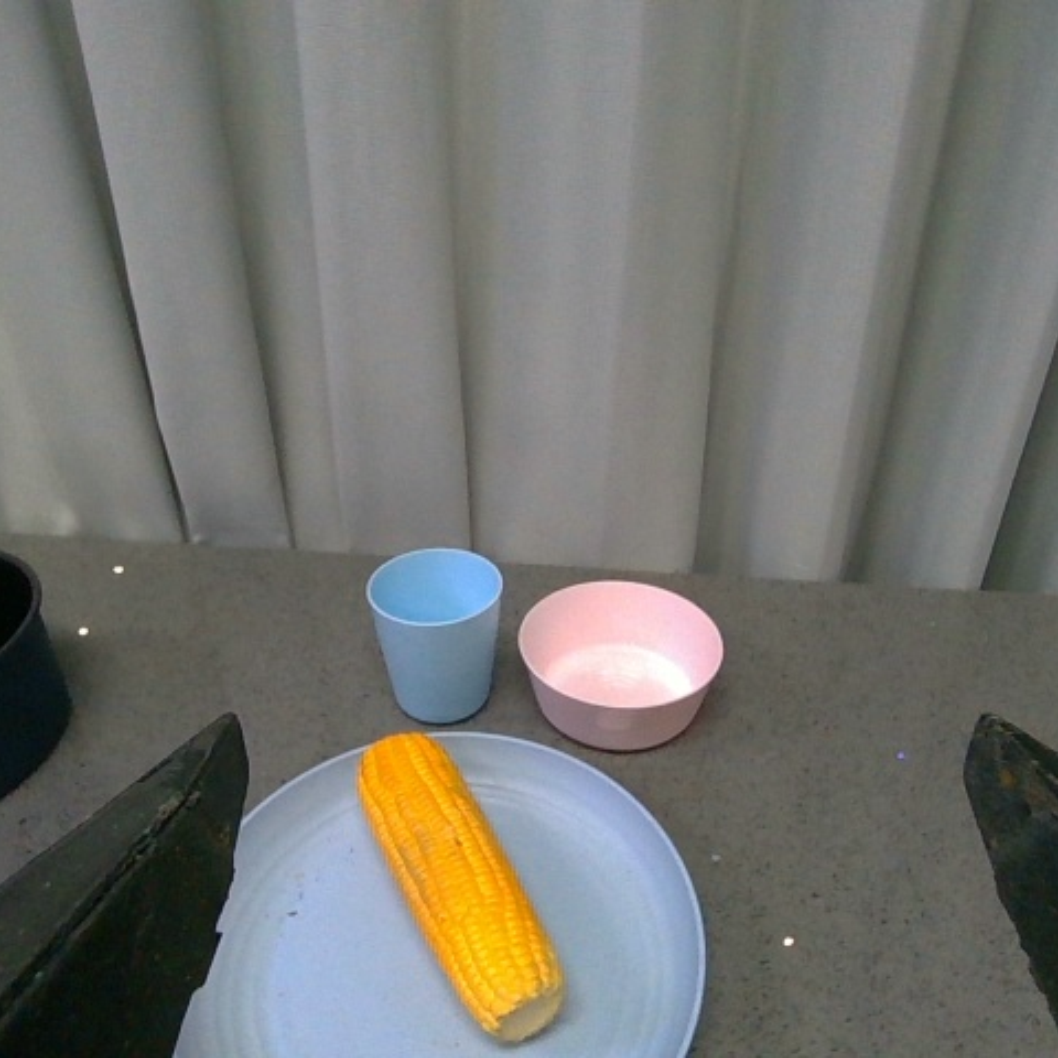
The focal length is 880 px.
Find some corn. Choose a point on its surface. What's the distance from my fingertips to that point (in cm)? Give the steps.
Where the fingertips would meet: at (586, 736), depth ≈ 10.0 cm
Corn: at (459, 882), depth ≈ 36.6 cm
Ahead = object depth - fingertip depth = 36.6 - 10.0 = 26.6 cm
Right of the fingertips ≈ -3.2 cm
Down from the fingertips ≈ 12.1 cm
Total distance = √(ahead² + right² + down²) = √(26.6² + (-3.2)² + 12.1²) = 29.4 cm
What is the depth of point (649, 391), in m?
0.594
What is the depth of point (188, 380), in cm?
60.9
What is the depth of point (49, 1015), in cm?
6.5
